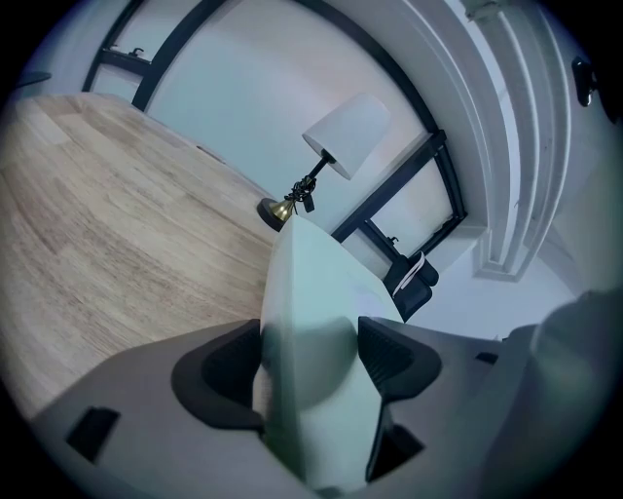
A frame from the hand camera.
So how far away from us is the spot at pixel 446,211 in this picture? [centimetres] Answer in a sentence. The distance between the lens and the spot at pixel 446,211 is 105.0 cm.
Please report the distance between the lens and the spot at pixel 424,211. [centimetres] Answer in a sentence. Measured from the camera, the spot at pixel 424,211 is 102.8 cm away.
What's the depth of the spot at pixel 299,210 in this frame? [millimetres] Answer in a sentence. In this image, the depth of the spot at pixel 299,210 is roughly 917 mm.
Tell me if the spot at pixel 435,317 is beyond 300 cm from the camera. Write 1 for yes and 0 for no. 0
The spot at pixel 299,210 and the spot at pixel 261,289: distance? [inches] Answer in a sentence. Taking depth into account, the spot at pixel 299,210 and the spot at pixel 261,289 are 30.7 in apart.
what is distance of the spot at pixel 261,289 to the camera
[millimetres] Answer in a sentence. From the viewpoint of this photo, the spot at pixel 261,289 is 201 mm away.
